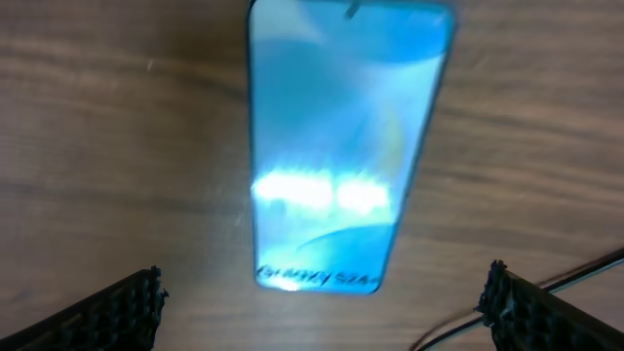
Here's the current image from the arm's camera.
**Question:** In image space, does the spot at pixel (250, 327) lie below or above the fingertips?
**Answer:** Below.

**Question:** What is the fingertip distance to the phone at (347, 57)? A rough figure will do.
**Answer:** 8 cm.

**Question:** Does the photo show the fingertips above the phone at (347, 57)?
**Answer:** No.

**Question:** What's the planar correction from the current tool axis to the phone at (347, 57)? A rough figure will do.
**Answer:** Right: 1 cm, then up: 6 cm.

